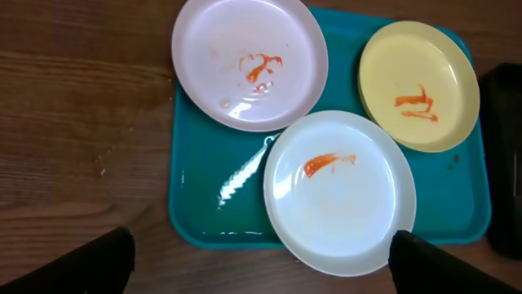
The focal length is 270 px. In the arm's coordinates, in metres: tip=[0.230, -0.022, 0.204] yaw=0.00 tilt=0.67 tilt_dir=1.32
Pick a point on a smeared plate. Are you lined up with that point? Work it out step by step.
Smeared plate: at (339, 211)
Spot straight below the gripper: (225, 211)
Offset right in the picture ≈ 0.134 m
Offset up in the picture ≈ 0.001 m
Picture right, in the arm's axes = (cos(yaw), sin(yaw)) = (cos(0.00), sin(0.00)) = (1.000, 0.000)
Picture up, in the arm's axes = (-sin(yaw), cos(yaw)) = (0.000, 1.000)
Move = offset right × picture right + offset up × picture up = 0.134 × (1.000, 0.000) + 0.001 × (0.000, 1.000) = (0.134, 0.001) m
New position = tip + move = (0.230, -0.022) + (0.134, 0.001) = (0.364, -0.021) m
Length of the move = √(0.134² + 0.001²) = 0.134 m
Lined up (within 0.02 m)? 0.134 ≥ 0.02, so no
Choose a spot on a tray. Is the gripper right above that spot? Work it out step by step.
Tray: at (220, 152)
Spot straight below the gripper: (225, 211)
Offset right in the picture ≈ -0.007 m
Offset up in the picture ≈ 0.067 m
Picture right, in the arm's axes = (cos(yaw), sin(yaw)) = (cos(0.00), sin(0.00)) = (1.000, 0.000)
Picture up, in the arm's axes = (-sin(yaw), cos(yaw)) = (0.000, 1.000)
Move = offset right × picture right + offset up × picture up = -0.007 × (1.000, 0.000) + 0.067 × (0.000, 1.000) = (-0.007, 0.067) m
New position = tip + move = (0.230, -0.022) + (-0.007, 0.067) = (0.223, 0.045) m
Length of the move = √((-0.007)² + 0.067²) = 0.067 m
Lined up (within 0.02 m)? 0.067 ≥ 0.02, so no
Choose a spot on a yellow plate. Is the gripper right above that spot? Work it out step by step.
Yellow plate: at (418, 78)
Spot straight below the gripper: (225, 211)
Offset right in the picture ≈ 0.266 m
Offset up in the picture ≈ 0.183 m
Picture right, in the arm's axes = (cos(yaw), sin(yaw)) = (cos(0.00), sin(0.00)) = (1.000, 0.000)
Picture up, in the arm's axes = (-sin(yaw), cos(yaw)) = (0.000, 1.000)
Move = offset right × picture right + offset up × picture up = 0.266 × (1.000, 0.000) + 0.183 × (0.000, 1.000) = (0.266, 0.183) m
New position = tip + move = (0.230, -0.022) + (0.266, 0.183) = (0.496, 0.161) m
Length of the move = √(0.266² + 0.183²) = 0.323 m
Lined up (within 0.02 m)? 0.323 ≥ 0.02, so no
